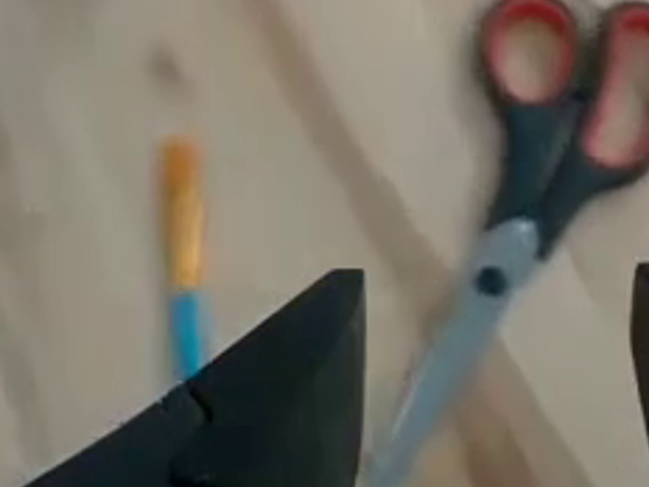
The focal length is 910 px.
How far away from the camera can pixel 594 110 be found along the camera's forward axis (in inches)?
11.92

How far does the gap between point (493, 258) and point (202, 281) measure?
0.09 meters

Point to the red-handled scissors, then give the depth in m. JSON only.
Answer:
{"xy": [563, 169], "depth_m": 0.295}

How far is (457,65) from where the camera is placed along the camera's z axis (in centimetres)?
31.9

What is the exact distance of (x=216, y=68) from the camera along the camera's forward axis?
32.6 cm

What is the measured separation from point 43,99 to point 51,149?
0.065 feet

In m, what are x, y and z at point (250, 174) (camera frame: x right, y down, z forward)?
(-0.024, -0.024, 0.313)

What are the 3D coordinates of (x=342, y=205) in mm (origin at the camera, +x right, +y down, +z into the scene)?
(7, -13, 307)

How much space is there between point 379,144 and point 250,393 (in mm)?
242

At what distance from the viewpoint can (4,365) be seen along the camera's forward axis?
30.1 centimetres

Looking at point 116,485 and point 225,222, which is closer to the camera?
point 116,485

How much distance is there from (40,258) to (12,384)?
40 mm

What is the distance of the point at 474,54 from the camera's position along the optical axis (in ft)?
1.05

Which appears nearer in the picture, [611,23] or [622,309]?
[622,309]

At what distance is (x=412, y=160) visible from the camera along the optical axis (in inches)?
12.18

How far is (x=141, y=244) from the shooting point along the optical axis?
0.31 metres

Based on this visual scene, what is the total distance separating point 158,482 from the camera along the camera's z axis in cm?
6.4
